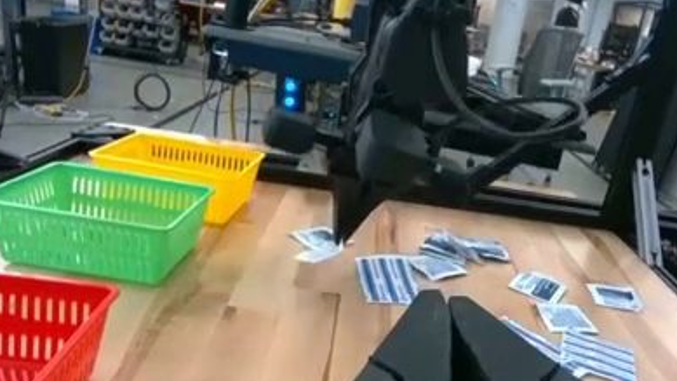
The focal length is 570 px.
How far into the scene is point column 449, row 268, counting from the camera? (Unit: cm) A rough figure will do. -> 56 cm.
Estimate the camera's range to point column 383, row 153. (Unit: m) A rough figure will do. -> 0.41 m.
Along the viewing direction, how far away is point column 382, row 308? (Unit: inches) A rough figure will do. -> 19 in.
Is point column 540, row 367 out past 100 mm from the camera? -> No.
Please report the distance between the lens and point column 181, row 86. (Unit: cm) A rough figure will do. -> 391 cm.
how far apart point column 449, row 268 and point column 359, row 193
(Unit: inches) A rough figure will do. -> 6 in.
